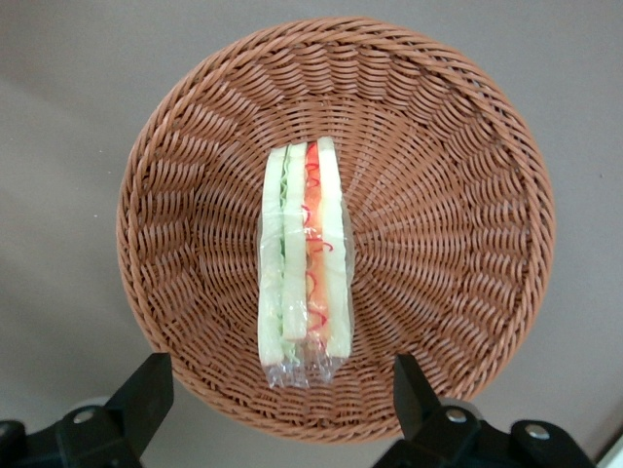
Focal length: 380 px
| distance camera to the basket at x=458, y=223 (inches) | 11.3 |
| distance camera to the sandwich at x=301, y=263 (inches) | 8.3 |
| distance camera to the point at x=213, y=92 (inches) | 9.5 |
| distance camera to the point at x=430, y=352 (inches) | 11.7 |
